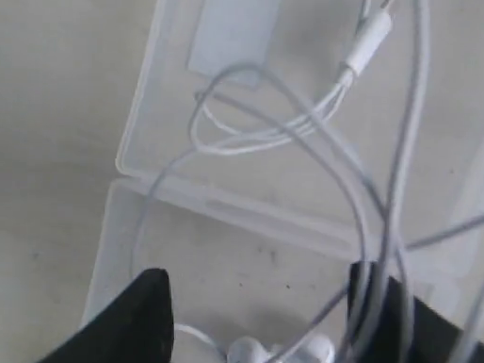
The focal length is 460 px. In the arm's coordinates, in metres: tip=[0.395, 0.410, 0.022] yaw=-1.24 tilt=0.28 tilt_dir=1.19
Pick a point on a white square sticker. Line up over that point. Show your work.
White square sticker: pixel (233, 25)
Going straight down, the gripper lands at: (279, 251)
Error right in the image: about -0.018 m
Error up in the image: about 0.074 m
Image right, in the arm's axes = (cos(yaw), sin(yaw)) = (cos(-1.24), sin(-1.24)) = (0.325, -0.946)
Image up, in the arm's axes = (-sin(yaw), cos(yaw)) = (0.946, 0.325)
Move = error right * image right + error up * image up = -0.018 * (0.325, -0.946) + 0.074 * (0.946, 0.325) = (0.064, 0.041) m
New position = tip + move = (0.395, 0.410) + (0.064, 0.041) = (0.459, 0.451) m
Distance to move = sqrt(0.064^2 + 0.041^2) = 0.076 m
Lined up already (within 0.02 m)? 0.076 >= 0.02, so no
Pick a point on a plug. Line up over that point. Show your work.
Plug: pixel (366, 45)
Going straight down, the gripper lands at: (279, 251)
Error right in the image: about 0.024 m
Error up in the image: about 0.068 m
Image right, in the arm's axes = (cos(yaw), sin(yaw)) = (cos(-1.24), sin(-1.24)) = (0.325, -0.946)
Image up, in the arm's axes = (-sin(yaw), cos(yaw)) = (0.946, 0.325)
Move = error right * image right + error up * image up = 0.024 * (0.325, -0.946) + 0.068 * (0.946, 0.325) = (0.072, -0.001) m
New position = tip + move = (0.395, 0.410) + (0.072, -0.001) = (0.467, 0.409) m
Distance to move = sqrt(0.072^2 + (-0.001)^2) = 0.072 m
Lined up already (within 0.02 m)? 0.072 >= 0.02, so no
